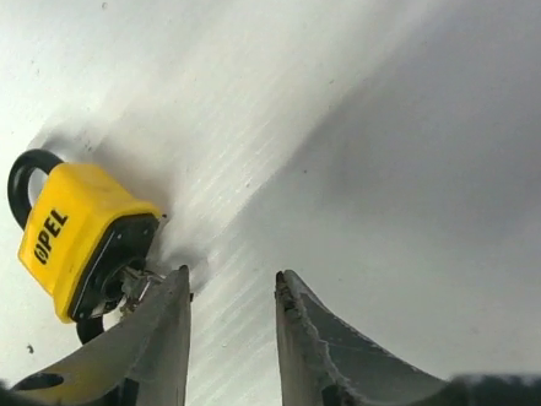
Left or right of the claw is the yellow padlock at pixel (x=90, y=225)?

left

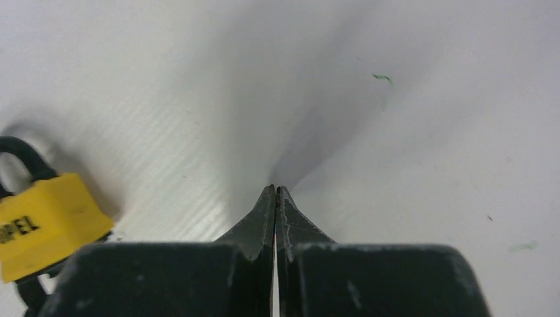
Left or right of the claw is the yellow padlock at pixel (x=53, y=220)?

left

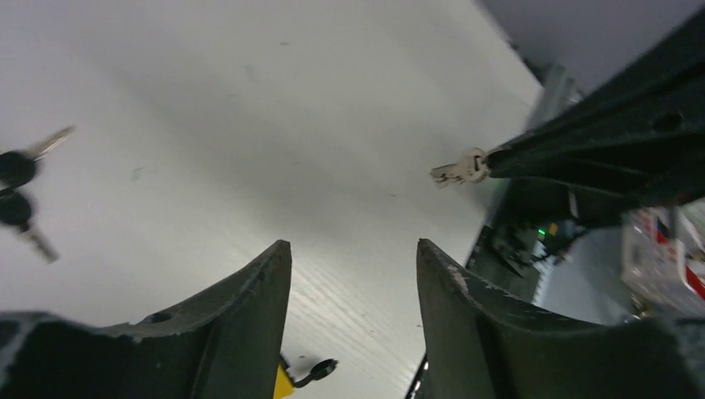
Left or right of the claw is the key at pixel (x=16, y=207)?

left

